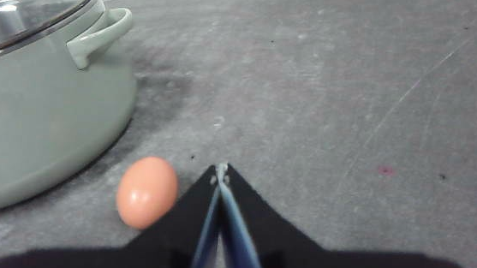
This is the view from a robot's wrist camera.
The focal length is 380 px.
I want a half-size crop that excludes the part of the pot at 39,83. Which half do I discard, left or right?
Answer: left
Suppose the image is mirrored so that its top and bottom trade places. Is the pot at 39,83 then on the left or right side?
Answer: left
